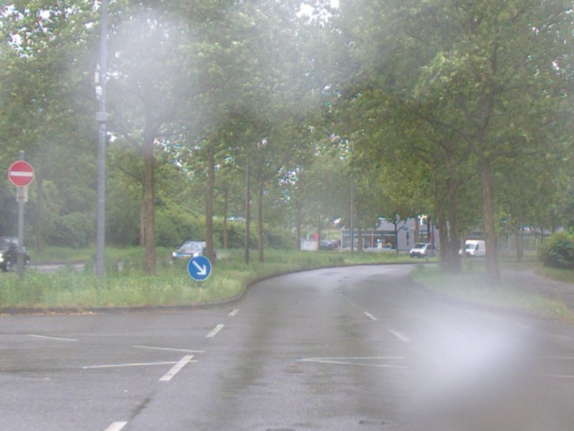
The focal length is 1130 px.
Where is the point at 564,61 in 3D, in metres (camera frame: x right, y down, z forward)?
(8.50, -4.51, 34.23)

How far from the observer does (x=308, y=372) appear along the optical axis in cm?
1339

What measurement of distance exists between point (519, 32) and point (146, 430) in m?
29.4

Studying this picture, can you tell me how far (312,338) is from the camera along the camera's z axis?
1819 cm

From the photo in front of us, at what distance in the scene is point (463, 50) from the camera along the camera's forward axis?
107ft

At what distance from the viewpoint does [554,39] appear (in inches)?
1424

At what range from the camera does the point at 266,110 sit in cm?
4186

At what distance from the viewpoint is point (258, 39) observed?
40.1 metres

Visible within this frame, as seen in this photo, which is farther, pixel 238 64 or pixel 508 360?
pixel 238 64

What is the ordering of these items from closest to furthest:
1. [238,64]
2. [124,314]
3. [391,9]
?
[124,314]
[391,9]
[238,64]

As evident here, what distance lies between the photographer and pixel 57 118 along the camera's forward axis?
35086 mm

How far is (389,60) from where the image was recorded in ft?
121

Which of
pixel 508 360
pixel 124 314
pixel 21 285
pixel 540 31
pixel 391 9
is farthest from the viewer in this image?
pixel 540 31

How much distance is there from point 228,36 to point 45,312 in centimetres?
1159

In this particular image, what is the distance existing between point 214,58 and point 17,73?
20.5 feet

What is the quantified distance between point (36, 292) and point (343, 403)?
52.9 feet

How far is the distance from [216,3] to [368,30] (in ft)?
18.5

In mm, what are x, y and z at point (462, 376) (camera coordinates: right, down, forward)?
(2066, 1801, 13182)

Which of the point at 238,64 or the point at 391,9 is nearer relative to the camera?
the point at 391,9

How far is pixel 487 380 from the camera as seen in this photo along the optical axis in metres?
12.8

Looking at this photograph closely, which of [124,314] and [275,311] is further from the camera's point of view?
[275,311]

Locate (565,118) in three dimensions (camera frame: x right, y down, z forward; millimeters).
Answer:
(8534, -2835, 34230)

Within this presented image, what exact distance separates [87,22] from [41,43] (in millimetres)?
3673
